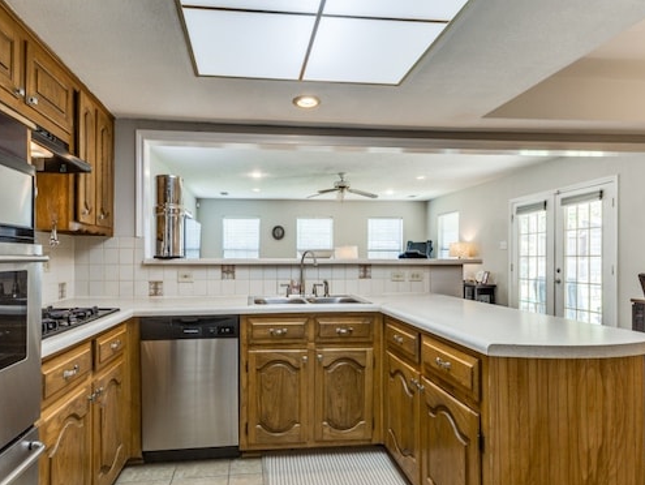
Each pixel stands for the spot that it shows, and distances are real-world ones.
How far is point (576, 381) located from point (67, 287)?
2711 mm

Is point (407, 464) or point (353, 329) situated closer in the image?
point (407, 464)

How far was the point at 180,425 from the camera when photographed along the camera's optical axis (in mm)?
2114

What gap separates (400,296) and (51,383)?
83.9 inches

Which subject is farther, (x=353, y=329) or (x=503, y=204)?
(x=503, y=204)

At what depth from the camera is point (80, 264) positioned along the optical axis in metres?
2.58

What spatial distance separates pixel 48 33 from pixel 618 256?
16.7 feet

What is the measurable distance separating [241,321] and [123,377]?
662mm

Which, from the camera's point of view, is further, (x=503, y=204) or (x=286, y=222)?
(x=286, y=222)

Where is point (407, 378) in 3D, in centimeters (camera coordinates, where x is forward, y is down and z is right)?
(194, 65, 40)

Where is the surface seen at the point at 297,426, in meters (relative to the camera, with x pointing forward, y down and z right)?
(2.22, 1.04, -0.14)

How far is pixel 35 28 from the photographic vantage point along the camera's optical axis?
5.21 ft

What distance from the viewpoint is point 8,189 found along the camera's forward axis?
92 cm

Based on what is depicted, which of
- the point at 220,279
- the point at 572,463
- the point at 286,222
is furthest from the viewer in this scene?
the point at 286,222

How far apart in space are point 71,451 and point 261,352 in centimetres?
103

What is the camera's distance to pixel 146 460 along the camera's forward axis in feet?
6.87

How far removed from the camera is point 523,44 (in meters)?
1.89

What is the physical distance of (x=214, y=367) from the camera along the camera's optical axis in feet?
7.05

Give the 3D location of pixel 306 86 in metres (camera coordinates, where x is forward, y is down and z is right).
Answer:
(2.21, -0.83, -0.09)

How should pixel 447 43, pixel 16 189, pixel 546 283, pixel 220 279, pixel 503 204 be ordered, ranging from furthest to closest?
pixel 503 204
pixel 546 283
pixel 220 279
pixel 447 43
pixel 16 189

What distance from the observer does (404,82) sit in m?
2.21

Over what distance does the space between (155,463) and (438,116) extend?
272 cm

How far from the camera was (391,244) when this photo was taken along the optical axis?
9.06 meters
